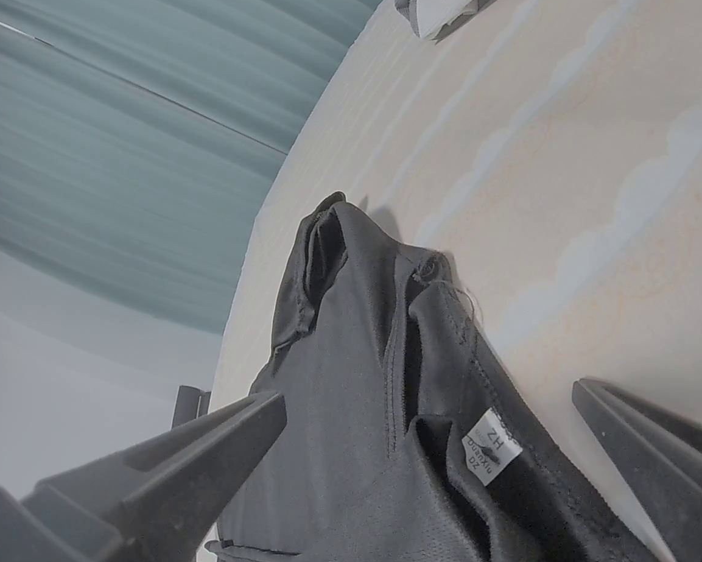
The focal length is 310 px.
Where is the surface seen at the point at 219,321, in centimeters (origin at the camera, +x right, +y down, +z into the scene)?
(-104.7, 33.4, 250.8)

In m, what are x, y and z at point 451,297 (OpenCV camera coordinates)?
(0.044, 0.008, 0.134)

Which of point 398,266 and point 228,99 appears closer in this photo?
point 398,266

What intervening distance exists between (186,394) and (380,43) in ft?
7.733

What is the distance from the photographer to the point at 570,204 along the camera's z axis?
9.5 centimetres

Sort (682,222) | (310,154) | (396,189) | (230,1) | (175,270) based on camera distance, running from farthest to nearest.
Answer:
1. (175,270)
2. (230,1)
3. (310,154)
4. (396,189)
5. (682,222)

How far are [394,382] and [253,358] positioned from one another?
416 mm

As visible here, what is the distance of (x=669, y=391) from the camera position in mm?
54

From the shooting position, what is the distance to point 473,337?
11.9cm

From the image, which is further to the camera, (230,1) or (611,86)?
(230,1)

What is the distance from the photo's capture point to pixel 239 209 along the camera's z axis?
5.765ft

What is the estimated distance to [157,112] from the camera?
1.323 meters

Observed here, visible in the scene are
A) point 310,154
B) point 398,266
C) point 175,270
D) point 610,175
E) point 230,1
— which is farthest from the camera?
point 175,270

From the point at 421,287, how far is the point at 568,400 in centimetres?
8.6

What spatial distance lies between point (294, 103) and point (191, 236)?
3.462ft

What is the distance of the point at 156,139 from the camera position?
4.680 ft

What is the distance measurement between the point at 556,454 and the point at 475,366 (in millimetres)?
44

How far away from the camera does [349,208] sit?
0.215 metres

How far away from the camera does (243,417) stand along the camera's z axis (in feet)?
0.273

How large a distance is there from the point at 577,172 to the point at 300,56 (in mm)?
1449

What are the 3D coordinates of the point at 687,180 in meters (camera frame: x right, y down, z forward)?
(0.097, -0.027, 0.056)

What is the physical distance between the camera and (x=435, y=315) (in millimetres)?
140
